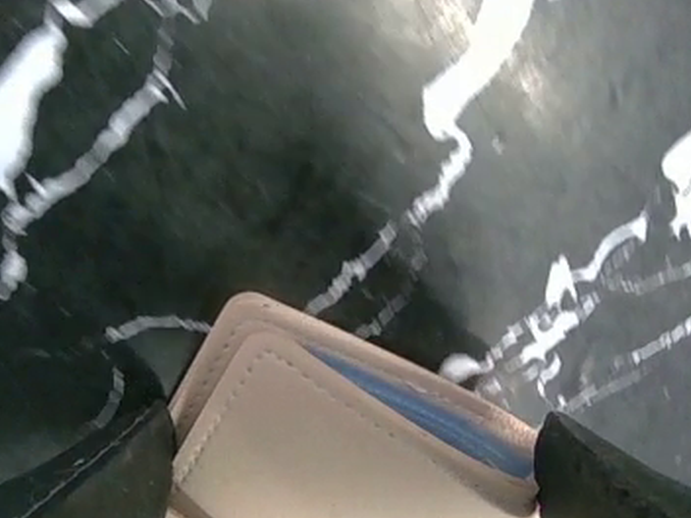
I'd like to know the distance between the point at (585, 491) and the point at (574, 279). In m, please. ~0.059 metres
Looking at this photo, what's the depth of the point at (413, 183) (m)? ~0.141 metres
Give the depth of the point at (574, 279) relative to the camera. In m, please. ~0.160 metres
What's the camera depth reading for the point at (523, 450) (m)? ~0.139 metres
How much distance separates the camera from the point at (638, 283) (m)? ~0.164 metres
dist the point at (523, 450) to the point at (413, 183) (m)? ~0.053 metres
Which is the more faraway one, the point at (607, 148) or the point at (585, 491)? the point at (607, 148)
How far does the camera sit from the point at (128, 179) (m)? ~0.129 metres
